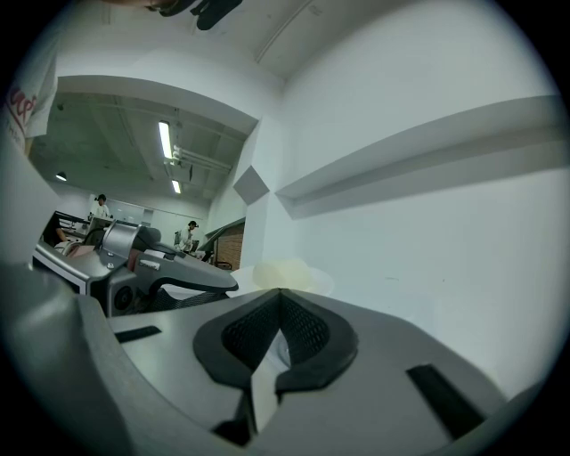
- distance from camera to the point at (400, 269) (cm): 37.3
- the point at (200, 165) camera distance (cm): 284.3
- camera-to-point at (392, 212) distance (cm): 43.3
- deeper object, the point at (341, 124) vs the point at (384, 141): point at (341, 124)
